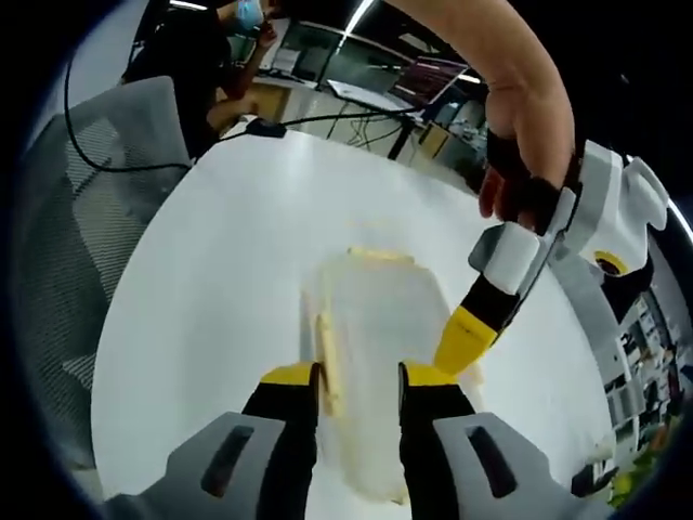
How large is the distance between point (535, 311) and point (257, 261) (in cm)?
55.9

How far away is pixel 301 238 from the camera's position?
0.877 ft

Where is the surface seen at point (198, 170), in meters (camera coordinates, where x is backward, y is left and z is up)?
(-0.277, 0.250, 0.147)

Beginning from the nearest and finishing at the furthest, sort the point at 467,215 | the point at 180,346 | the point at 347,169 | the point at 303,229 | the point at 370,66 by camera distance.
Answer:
the point at 180,346
the point at 303,229
the point at 347,169
the point at 467,215
the point at 370,66

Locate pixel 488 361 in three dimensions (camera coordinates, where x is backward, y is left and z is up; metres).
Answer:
(-0.250, -0.177, -0.131)

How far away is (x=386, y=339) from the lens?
220 millimetres

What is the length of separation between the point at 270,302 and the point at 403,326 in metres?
0.140

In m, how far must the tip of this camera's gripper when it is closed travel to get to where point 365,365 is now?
0.075

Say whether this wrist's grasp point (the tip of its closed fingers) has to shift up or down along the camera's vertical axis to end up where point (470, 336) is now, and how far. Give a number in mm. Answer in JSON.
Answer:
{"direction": "up", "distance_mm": 18}

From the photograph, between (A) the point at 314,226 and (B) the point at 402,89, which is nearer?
(A) the point at 314,226

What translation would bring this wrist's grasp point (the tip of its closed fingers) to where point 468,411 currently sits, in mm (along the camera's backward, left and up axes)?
(64, -30, 1)

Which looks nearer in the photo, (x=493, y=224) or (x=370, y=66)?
(x=493, y=224)

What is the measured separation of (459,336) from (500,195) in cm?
11.2

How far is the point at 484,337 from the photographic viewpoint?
97mm

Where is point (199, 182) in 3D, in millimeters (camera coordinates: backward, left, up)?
(-262, 229, 118)

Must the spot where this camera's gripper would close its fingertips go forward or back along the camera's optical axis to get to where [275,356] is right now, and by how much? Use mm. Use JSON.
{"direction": "forward", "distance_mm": 40}

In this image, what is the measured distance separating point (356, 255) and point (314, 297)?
0.282 ft

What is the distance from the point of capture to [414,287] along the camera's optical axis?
0.288 m

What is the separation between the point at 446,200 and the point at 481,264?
527mm

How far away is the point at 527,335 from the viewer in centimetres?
32.7

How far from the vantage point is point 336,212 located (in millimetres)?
330

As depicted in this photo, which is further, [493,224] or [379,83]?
[379,83]

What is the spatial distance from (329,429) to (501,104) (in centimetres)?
25.8

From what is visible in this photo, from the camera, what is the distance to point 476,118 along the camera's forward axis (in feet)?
13.081

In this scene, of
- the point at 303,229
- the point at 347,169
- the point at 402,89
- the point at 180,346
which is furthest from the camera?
the point at 402,89

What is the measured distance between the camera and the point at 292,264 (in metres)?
0.237

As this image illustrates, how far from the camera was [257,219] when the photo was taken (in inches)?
10.24
